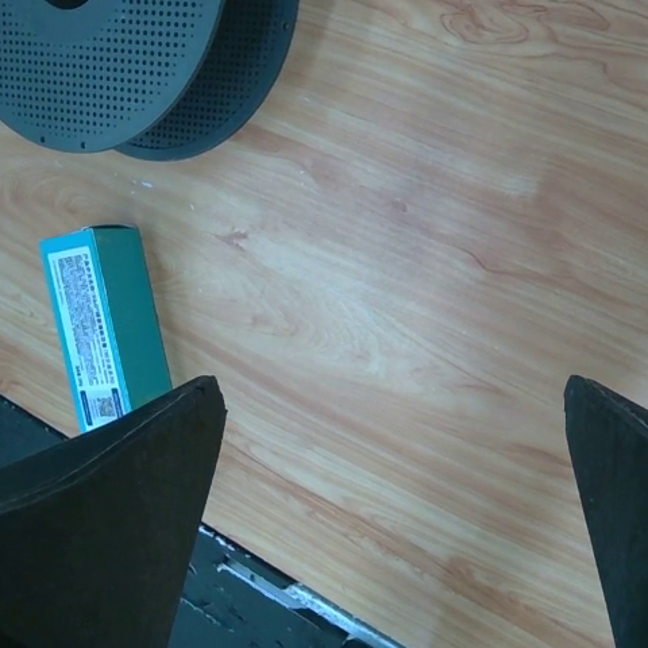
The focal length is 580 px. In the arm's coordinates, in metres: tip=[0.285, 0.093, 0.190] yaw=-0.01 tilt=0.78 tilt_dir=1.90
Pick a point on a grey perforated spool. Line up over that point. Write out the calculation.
Grey perforated spool: pixel (78, 66)
Where the gripper would land: (492, 307)
Offset right in the image ≈ -0.205 m
Offset up in the image ≈ 0.128 m
Image right, in the arm's axes = (cos(yaw), sin(yaw)) = (cos(-0.01), sin(-0.01)) = (1.000, -0.010)
Image up, in the arm's axes = (-sin(yaw), cos(yaw)) = (0.010, 1.000)
Move = offset right · image right + offset up · image up = -0.205 · (1.000, -0.010) + 0.128 · (0.010, 1.000) = (-0.204, 0.130) m
Target = tip + move = (0.285, 0.093) + (-0.204, 0.130) = (0.081, 0.223) m
Length of the move = √((-0.204)² + 0.130²) = 0.242 m
Lined up before moving (within 0.02 m)? 0.242 ≥ 0.02, so no
